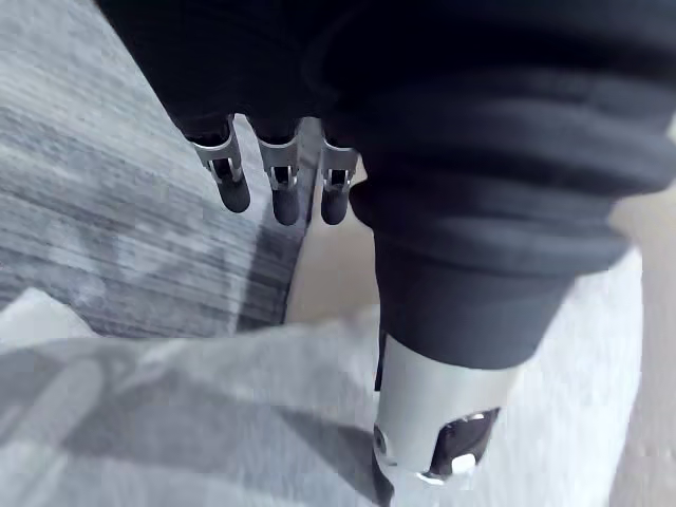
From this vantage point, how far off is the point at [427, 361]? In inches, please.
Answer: 2.6 inches.
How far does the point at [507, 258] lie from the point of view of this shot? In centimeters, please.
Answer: 5.5 centimeters.
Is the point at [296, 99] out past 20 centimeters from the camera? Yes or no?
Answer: No.
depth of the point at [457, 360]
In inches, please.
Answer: 2.5 inches.
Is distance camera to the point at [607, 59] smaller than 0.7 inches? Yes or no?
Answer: No.
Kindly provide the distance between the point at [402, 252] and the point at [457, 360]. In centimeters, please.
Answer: 2.4 centimeters.
